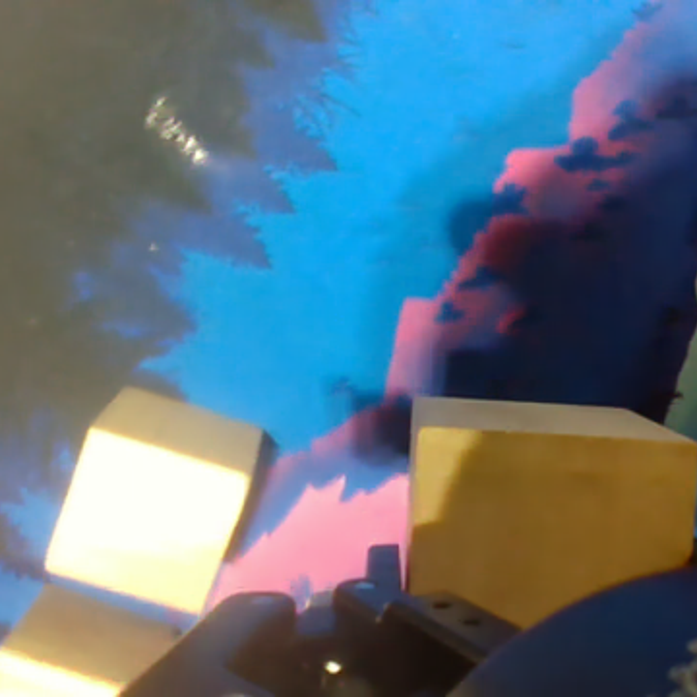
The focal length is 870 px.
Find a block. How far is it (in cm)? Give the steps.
Location: (146, 529)
Edges: (127, 594), (190, 405)
Span in pixels = sqrt((190 - 127)^2 + (594 - 405)^2) = 199 px
True span ≈ 7.9 cm
Distance = focal length * true span / span in pixels = 870 * 7.9 / 199 = 34.5 cm
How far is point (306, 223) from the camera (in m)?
0.362
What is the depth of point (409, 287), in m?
0.371
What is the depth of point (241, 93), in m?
0.350
